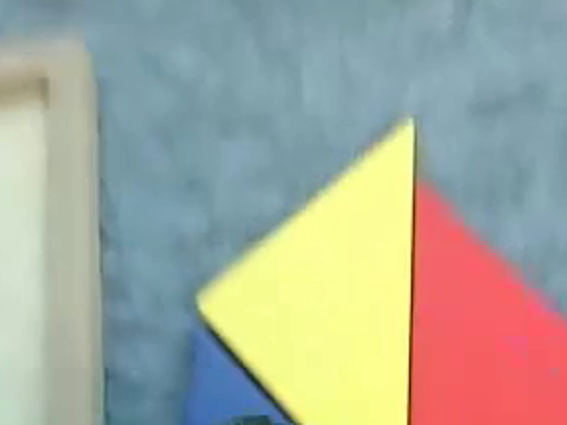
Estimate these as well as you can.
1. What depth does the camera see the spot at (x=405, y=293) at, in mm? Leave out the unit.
200
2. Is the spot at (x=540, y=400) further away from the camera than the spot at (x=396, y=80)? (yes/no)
no
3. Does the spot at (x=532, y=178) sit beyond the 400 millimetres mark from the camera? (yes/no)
no
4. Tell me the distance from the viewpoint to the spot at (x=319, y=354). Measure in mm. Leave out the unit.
196
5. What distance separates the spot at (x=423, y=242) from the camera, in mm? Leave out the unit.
205
